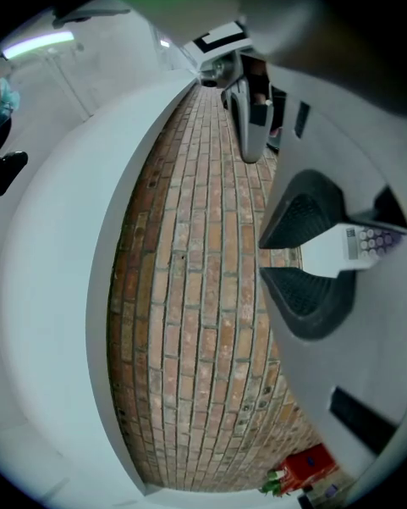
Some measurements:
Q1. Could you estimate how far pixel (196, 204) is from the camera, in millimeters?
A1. Roughly 481 millimeters.

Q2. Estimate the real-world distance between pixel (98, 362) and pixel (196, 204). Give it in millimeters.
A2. About 656 millimeters, straight-line.

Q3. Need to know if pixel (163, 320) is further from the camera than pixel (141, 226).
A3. no

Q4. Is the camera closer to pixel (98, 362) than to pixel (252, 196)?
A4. yes

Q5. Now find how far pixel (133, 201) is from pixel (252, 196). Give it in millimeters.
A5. It's about 511 millimeters.

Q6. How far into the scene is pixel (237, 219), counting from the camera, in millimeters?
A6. Approximately 459 millimeters.

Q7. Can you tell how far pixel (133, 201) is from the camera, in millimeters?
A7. 500 millimeters.

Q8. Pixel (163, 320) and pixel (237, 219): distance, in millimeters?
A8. It comes to 440 millimeters.

